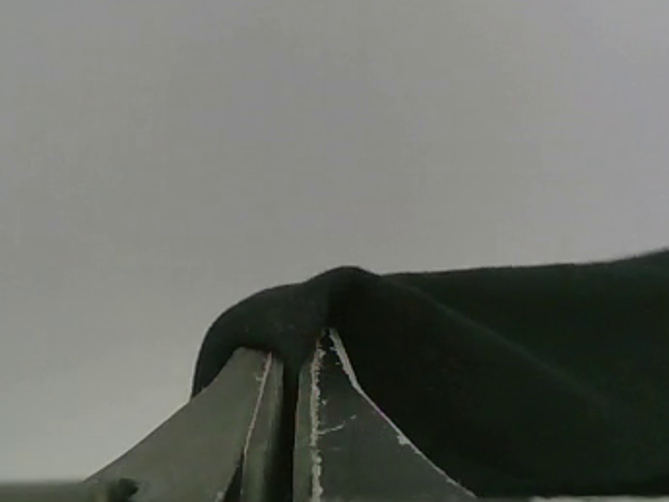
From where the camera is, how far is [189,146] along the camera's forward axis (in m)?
0.591

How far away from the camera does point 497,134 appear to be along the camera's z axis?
0.748 metres

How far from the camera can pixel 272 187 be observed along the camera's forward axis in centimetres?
64.6

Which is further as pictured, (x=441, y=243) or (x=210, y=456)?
(x=441, y=243)

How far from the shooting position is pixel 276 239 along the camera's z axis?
2.201ft

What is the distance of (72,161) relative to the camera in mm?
550

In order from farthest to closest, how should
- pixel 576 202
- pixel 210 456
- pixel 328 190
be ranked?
1. pixel 576 202
2. pixel 328 190
3. pixel 210 456

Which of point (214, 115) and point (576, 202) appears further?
point (576, 202)

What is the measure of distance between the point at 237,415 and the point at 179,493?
0.024 meters

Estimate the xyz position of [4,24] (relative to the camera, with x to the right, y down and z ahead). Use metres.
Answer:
(-0.217, -0.149, 0.488)

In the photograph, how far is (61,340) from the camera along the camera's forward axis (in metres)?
0.612

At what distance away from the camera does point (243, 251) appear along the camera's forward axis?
660mm

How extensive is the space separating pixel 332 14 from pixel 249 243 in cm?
20.6

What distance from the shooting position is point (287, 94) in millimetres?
613

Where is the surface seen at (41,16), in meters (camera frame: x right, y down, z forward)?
(-0.196, -0.157, 0.497)

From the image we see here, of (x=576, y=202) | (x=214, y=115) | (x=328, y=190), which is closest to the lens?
(x=214, y=115)

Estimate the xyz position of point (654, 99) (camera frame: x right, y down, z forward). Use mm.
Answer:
(362, -171, 842)

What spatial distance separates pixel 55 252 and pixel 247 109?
0.185 m

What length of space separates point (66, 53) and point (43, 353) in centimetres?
24.3

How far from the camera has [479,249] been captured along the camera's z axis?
2.654ft

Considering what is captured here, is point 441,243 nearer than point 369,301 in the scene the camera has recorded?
No

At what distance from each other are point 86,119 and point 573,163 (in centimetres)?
52.2

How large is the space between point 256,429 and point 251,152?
1.780ft
